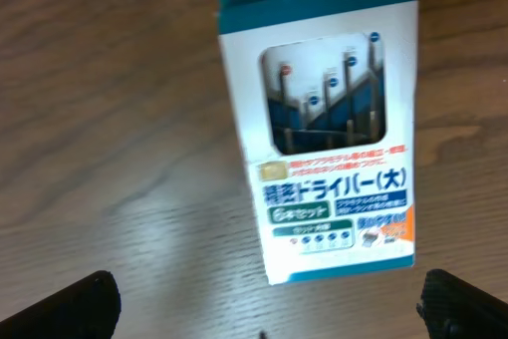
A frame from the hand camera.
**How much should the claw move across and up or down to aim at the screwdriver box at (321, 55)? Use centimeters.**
Right by 2.5 cm, up by 6.1 cm

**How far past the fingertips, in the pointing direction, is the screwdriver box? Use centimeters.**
7.9 cm

